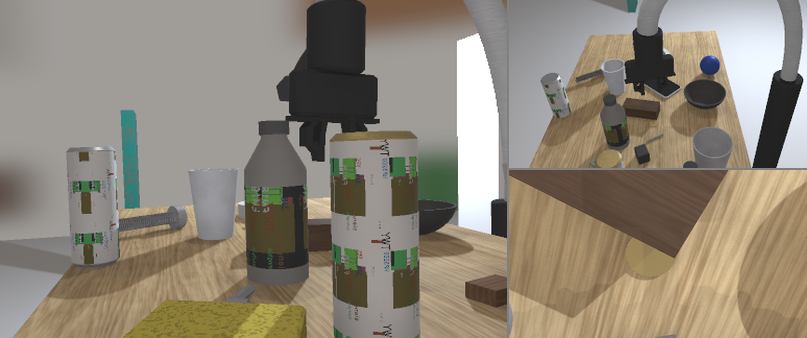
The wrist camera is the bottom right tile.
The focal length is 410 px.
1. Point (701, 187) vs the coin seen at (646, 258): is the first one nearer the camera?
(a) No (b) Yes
b
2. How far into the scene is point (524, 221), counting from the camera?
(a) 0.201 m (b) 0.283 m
a
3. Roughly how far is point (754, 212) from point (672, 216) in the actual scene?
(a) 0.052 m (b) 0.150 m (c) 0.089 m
a
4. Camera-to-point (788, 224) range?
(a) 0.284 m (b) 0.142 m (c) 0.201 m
c
